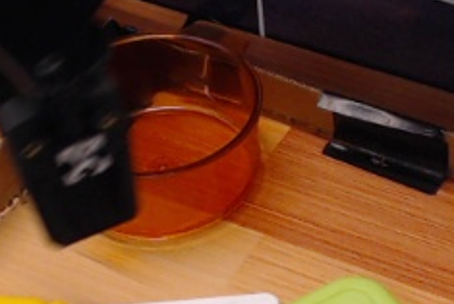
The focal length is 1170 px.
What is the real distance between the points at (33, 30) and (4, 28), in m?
0.008
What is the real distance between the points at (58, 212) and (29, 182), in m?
0.01
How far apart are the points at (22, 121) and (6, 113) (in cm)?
0.6
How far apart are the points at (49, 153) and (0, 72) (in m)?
0.07
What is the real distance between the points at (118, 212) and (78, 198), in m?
0.01
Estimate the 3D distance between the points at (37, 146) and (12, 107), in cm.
1.1
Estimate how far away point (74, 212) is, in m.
0.32
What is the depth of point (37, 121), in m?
0.28
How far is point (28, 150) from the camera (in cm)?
28.8
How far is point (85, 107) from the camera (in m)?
0.29
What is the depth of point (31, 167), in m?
0.29
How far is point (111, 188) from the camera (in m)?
0.32
